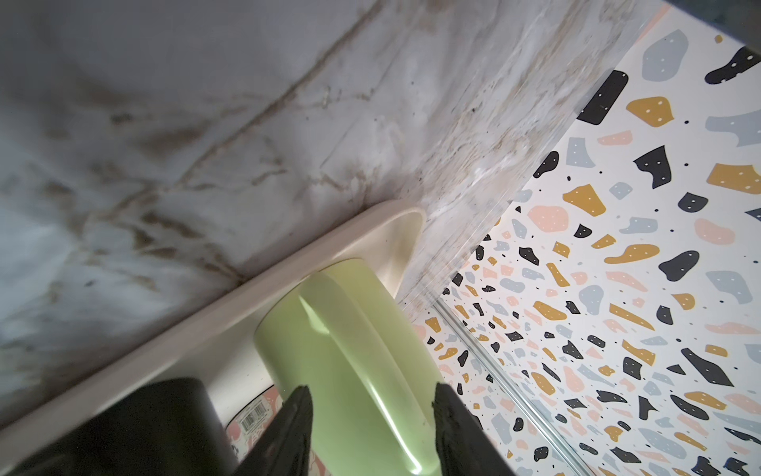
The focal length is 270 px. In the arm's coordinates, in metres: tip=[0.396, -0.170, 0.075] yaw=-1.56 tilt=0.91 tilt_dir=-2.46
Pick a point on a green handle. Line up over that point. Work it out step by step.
Green handle: at (337, 316)
Spot straight below the gripper: (363, 390)
Offset right in the picture ≈ 0.007 m (measured parallel to the ground, though from here the point appears left of the landing spot)
Offset up in the picture ≈ 0.005 m
Picture right, in the arm's axes = (cos(yaw), sin(yaw)) = (cos(-1.56), sin(-1.56)) = (0.011, -1.000)
Picture up, in the arm's axes = (-sin(yaw), cos(yaw)) = (1.000, 0.011)
Move = offset right × picture right + offset up × picture up = 0.007 × (0.011, -1.000) + 0.005 × (1.000, 0.011) = (0.005, -0.007) m
Target = tip + move = (0.396, -0.170) + (0.005, -0.007) = (0.401, -0.177) m
Distance to move = √(0.005² + (-0.007)²) = 0.009 m
Lined up already (within 0.02 m)? 0.009 < 0.02, so yes
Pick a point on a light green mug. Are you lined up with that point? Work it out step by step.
Light green mug: at (368, 423)
Spot straight below the gripper: (363, 390)
Offset right in the picture ≈ -0.006 m
Offset up in the picture ≈ -0.021 m
Picture right, in the arm's axes = (cos(yaw), sin(yaw)) = (cos(-1.56), sin(-1.56)) = (0.011, -1.000)
Picture up, in the arm's axes = (-sin(yaw), cos(yaw)) = (1.000, 0.011)
Move = offset right × picture right + offset up × picture up = -0.006 × (0.011, -1.000) + (-0.021) × (1.000, 0.011) = (-0.021, 0.006) m
Target = tip + move = (0.396, -0.170) + (-0.021, 0.006) = (0.375, -0.164) m
Distance to move = √((-0.021)² + 0.006²) = 0.022 m
Lined up (within 0.02 m)? 0.022 ≥ 0.02, so no
